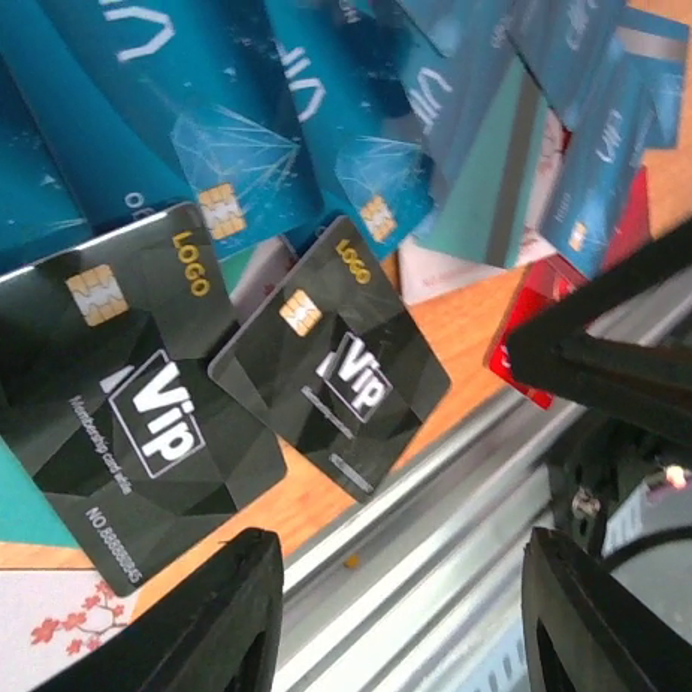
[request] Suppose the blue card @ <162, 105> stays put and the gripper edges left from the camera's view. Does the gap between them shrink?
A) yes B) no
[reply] A)
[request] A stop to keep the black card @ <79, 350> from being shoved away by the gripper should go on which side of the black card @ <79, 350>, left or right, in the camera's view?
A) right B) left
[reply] B)
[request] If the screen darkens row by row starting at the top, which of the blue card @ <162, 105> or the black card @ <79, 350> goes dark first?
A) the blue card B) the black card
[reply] A)
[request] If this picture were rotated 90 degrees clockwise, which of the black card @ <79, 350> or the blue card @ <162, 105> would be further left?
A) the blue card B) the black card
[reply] B)
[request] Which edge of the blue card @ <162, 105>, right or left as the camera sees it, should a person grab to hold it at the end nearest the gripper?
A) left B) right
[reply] B)
